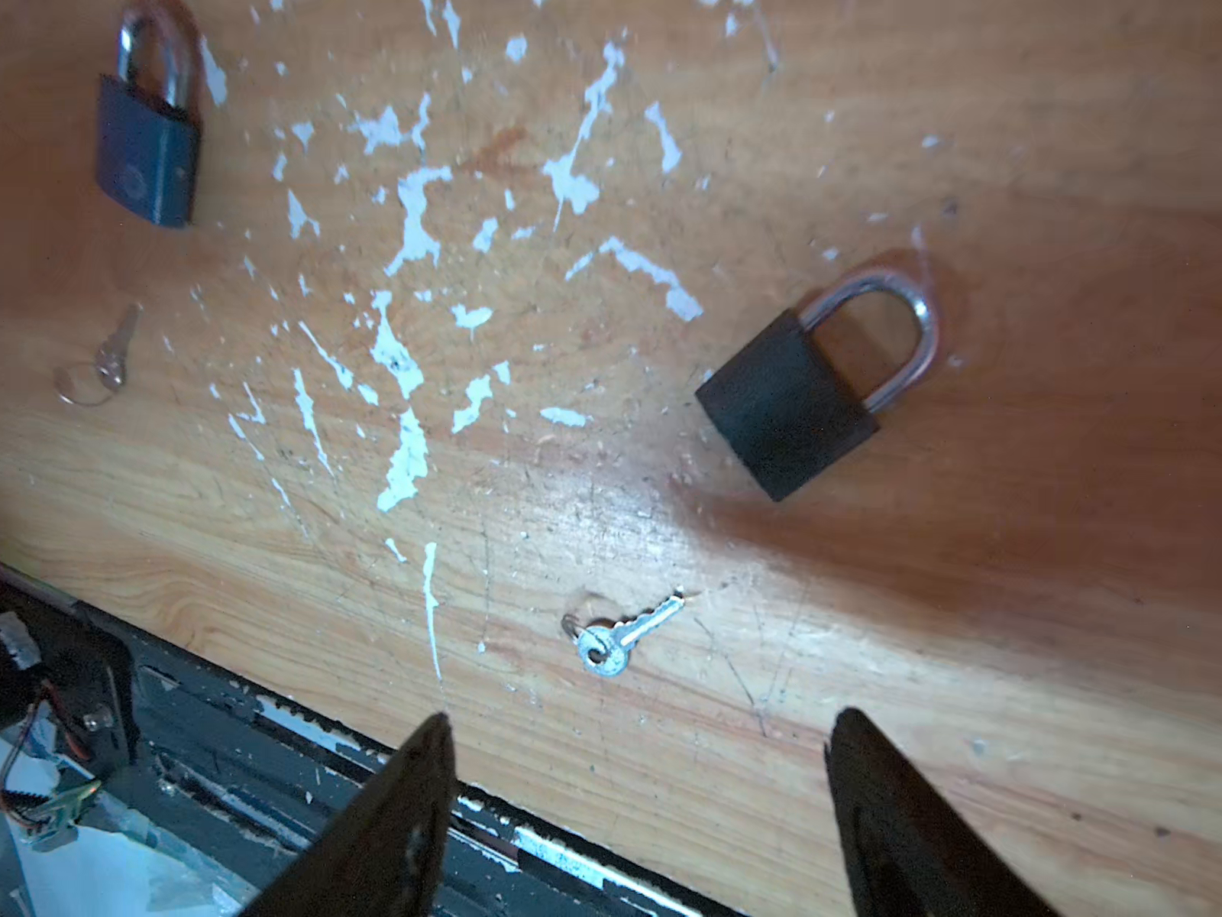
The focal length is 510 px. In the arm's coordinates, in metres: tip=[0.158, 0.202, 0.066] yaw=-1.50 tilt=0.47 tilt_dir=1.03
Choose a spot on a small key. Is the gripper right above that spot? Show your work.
Small key: at (605, 644)
Going straight down, the gripper lands at: (715, 598)
Gap right in the image ≈ -0.035 m
Gap up in the image ≈ -0.021 m
Image right, in the arm's axes = (cos(yaw), sin(yaw)) = (cos(-1.50), sin(-1.50)) = (0.071, -0.997)
Image up, in the arm's axes = (-sin(yaw), cos(yaw)) = (0.997, 0.071)
Move = gap right × image right + gap up × image up = -0.035 × (0.071, -0.997) + (-0.021) × (0.997, 0.071) = (-0.023, 0.033) m
Goal = tip + move = (0.158, 0.202) + (-0.023, 0.033) = (0.135, 0.235) m
Length of the move = √((-0.023)² + 0.033²) = 0.040 m
Lined up (within 0.02 m)? 0.040 ≥ 0.02, so no
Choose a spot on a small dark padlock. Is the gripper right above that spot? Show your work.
Small dark padlock: at (788, 415)
Going straight down, the gripper lands at: (715, 598)
Gap right in the image ≈ 0.019 m
Gap up in the image ≈ 0.051 m
Image right, in the arm's axes = (cos(yaw), sin(yaw)) = (cos(-1.50), sin(-1.50)) = (0.071, -0.997)
Image up, in the arm's axes = (-sin(yaw), cos(yaw)) = (0.997, 0.071)
Move = gap right × image right + gap up × image up = 0.019 × (0.071, -0.997) + 0.051 × (0.997, 0.071) = (0.052, -0.015) m
Goal = tip + move = (0.158, 0.202) + (0.052, -0.015) = (0.210, 0.187) m
Length of the move = √(0.052² + (-0.015)²) = 0.054 m
Lined up (within 0.02 m)? 0.054 ≥ 0.02, so no
